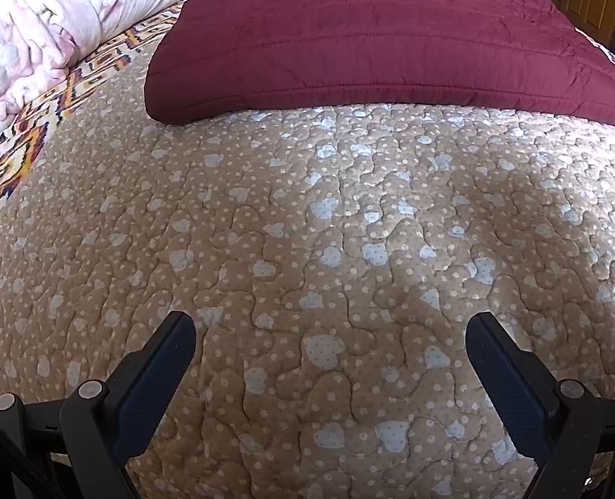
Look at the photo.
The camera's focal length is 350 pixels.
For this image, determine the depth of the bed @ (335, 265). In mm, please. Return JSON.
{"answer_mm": 186}
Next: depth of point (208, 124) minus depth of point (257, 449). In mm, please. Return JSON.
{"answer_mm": 159}
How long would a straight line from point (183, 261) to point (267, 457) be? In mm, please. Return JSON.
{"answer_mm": 119}
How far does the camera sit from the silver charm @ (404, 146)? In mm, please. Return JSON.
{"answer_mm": null}
